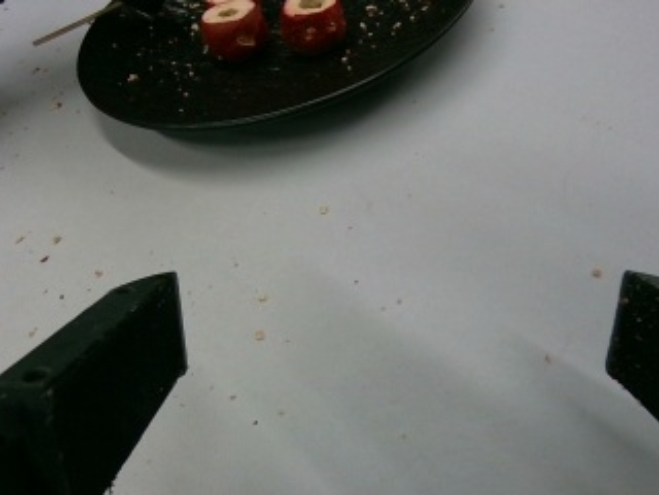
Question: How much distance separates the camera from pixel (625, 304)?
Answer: 8.2 cm

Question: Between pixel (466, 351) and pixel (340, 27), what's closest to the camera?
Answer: pixel (466, 351)

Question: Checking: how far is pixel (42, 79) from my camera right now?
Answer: 28.1 cm

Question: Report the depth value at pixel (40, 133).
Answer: 24.5 cm

